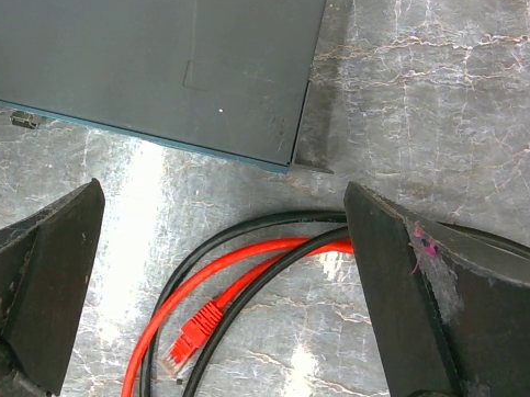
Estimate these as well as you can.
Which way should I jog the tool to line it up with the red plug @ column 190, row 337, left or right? Left.
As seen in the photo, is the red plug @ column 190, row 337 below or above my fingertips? Below.
